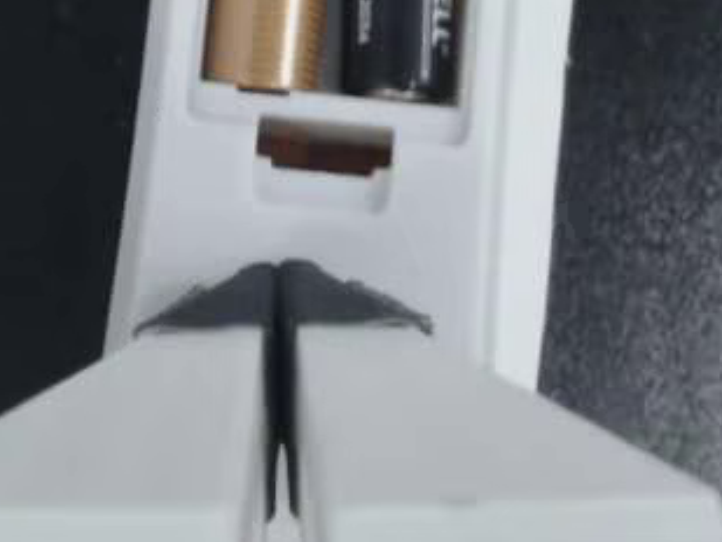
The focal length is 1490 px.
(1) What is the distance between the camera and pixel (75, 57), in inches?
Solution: 7.3
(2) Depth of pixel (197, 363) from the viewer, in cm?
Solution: 9.4
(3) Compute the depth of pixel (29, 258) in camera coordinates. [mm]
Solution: 185
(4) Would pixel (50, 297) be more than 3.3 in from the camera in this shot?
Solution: Yes
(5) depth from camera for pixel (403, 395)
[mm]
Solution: 86
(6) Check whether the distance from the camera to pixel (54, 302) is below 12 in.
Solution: Yes
